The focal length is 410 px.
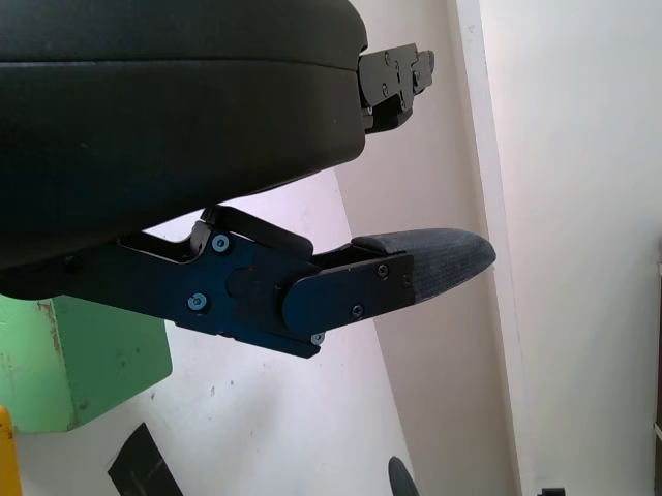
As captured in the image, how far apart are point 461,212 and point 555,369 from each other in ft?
1.044

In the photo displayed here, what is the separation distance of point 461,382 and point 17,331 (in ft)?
1.919

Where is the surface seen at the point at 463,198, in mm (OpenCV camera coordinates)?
(168, -56, 506)

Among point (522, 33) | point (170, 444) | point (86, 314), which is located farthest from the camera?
point (522, 33)

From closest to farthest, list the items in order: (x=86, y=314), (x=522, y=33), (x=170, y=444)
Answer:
(x=86, y=314) < (x=170, y=444) < (x=522, y=33)

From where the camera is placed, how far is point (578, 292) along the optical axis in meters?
0.575

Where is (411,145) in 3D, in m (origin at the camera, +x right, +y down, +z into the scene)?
(0.100, -0.121, 0.496)

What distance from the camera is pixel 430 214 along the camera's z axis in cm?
52.1

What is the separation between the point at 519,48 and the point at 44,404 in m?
0.555

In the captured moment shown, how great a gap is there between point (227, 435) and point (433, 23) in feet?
1.458

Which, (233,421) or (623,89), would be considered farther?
(623,89)

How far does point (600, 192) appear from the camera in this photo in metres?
0.523

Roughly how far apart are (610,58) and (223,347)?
53.0 cm

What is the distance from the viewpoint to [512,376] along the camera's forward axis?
0.548 m

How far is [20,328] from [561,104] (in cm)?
56.7

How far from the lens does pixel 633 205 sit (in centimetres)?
52.1

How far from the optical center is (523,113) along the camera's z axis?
0.506 metres

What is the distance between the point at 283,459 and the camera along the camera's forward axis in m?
0.303

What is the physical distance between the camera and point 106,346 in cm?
13.7

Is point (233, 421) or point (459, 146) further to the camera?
point (459, 146)

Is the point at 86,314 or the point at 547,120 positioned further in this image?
the point at 547,120

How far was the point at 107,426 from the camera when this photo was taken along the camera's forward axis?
0.177m

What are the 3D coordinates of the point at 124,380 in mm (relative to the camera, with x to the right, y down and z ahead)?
(-73, 48, 143)
